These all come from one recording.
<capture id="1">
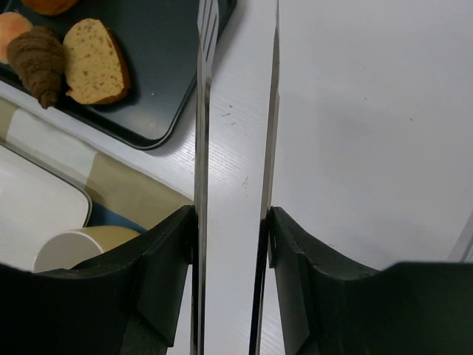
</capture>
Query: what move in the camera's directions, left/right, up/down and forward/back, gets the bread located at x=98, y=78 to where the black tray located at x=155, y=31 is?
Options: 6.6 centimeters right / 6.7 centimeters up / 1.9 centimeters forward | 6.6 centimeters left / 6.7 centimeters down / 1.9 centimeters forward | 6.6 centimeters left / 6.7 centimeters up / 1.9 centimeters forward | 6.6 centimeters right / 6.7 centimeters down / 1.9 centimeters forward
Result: 6.6 centimeters right / 6.7 centimeters up / 1.9 centimeters forward
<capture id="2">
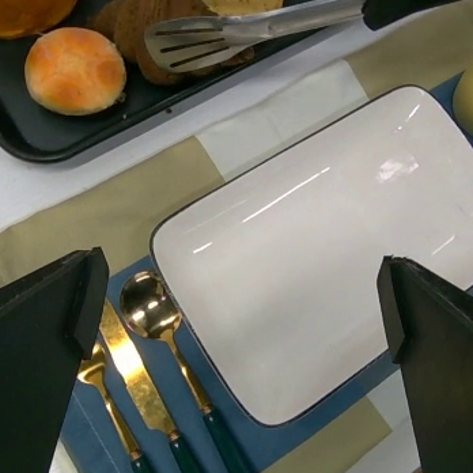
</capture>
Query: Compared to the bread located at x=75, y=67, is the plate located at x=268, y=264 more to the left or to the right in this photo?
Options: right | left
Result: right
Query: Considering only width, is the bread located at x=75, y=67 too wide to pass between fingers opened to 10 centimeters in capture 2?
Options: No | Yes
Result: No
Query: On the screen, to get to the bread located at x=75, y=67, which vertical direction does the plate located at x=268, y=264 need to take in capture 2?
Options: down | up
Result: up
